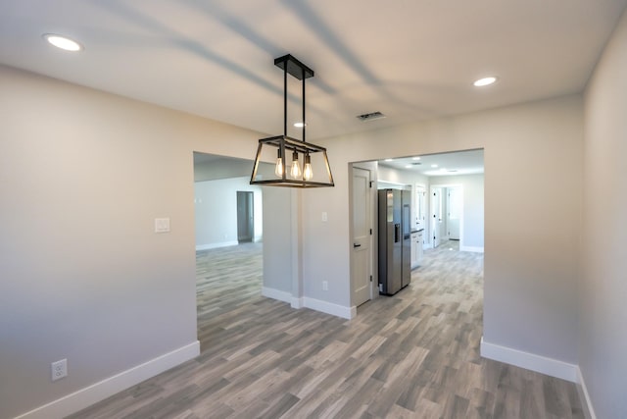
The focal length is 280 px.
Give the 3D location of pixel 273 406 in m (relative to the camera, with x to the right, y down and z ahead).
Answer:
(-0.31, 1.53, 2.17)

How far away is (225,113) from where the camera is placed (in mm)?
2846

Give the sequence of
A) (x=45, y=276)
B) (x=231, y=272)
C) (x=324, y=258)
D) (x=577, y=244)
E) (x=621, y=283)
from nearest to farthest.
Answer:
(x=621, y=283) < (x=45, y=276) < (x=577, y=244) < (x=324, y=258) < (x=231, y=272)

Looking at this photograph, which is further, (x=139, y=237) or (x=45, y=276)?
(x=139, y=237)

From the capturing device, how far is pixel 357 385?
2.42 metres

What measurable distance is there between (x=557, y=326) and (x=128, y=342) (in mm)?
3770

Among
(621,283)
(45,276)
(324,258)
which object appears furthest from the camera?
(324,258)

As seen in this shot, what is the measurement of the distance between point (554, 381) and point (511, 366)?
1.02 feet

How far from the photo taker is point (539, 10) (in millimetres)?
1350

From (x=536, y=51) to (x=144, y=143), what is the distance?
303 cm

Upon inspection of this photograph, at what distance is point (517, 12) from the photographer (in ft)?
4.49

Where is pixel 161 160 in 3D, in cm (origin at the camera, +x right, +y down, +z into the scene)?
(-144, -46, 264)

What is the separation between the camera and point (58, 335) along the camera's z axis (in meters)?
2.07

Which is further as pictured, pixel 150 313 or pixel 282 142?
pixel 150 313

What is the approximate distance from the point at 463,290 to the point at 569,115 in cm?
347

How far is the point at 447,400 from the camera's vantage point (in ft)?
7.26

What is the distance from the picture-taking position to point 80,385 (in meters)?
2.16

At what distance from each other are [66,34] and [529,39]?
8.47ft

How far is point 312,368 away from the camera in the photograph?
8.76 ft

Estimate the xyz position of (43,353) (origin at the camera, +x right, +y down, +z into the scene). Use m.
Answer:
(-1.94, 1.03, 2.01)

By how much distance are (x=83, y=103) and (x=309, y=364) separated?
297 cm

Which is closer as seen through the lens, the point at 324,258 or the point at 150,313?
the point at 150,313

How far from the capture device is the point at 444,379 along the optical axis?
2.49 m
